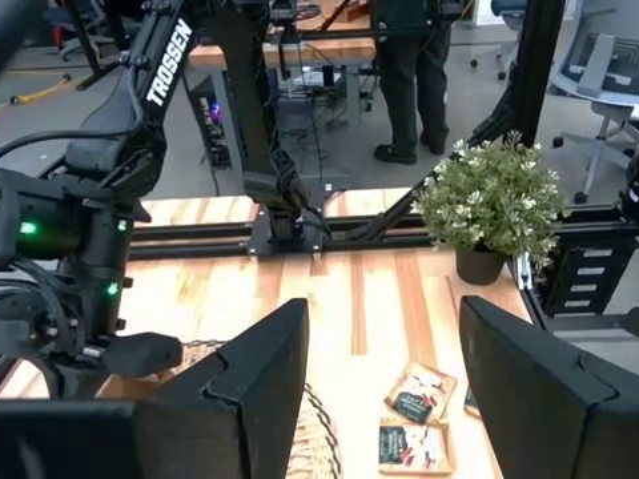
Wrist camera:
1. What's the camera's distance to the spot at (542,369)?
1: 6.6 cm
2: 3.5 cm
1
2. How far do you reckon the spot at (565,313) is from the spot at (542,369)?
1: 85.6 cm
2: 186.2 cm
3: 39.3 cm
1
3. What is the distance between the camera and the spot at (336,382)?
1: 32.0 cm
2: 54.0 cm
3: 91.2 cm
2
